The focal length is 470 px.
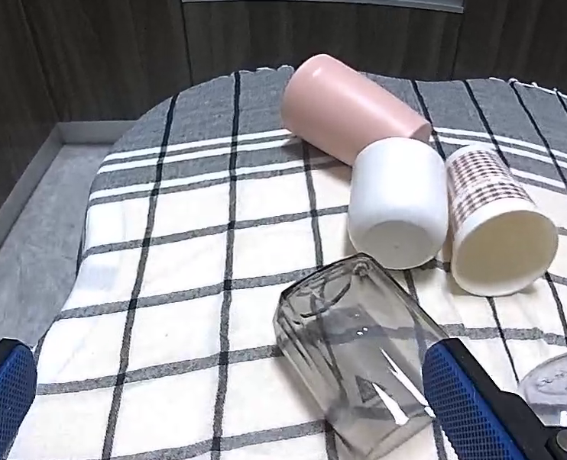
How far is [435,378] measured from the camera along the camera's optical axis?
0.357ft

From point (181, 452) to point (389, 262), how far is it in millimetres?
171

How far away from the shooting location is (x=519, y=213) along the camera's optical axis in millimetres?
253

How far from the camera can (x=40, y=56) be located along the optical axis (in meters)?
0.98

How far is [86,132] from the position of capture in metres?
1.14

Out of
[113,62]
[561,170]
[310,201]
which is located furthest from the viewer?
[113,62]

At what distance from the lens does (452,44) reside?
0.91 metres

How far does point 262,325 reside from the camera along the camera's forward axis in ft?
0.91

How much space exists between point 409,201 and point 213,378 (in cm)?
15.3

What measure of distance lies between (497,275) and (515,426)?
0.23 meters

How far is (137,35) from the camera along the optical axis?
94.0 cm

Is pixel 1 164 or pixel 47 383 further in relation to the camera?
pixel 1 164

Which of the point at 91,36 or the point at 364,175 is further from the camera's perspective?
the point at 91,36

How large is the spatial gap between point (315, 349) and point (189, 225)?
0.16 m

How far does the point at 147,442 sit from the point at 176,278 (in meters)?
0.11

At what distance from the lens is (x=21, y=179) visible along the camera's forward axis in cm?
97.3

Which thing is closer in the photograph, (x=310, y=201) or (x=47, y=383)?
(x=47, y=383)

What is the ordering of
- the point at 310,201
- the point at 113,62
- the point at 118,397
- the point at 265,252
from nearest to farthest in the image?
the point at 118,397
the point at 265,252
the point at 310,201
the point at 113,62

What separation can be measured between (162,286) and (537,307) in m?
0.26

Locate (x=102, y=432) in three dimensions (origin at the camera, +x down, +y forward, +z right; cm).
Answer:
(11.2, 22.3, -9.5)

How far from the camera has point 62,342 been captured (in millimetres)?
260

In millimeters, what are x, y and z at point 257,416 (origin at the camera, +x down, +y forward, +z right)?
(101, 237, -12)

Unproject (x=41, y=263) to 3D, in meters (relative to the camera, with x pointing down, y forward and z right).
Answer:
(0.077, 0.908, -0.517)
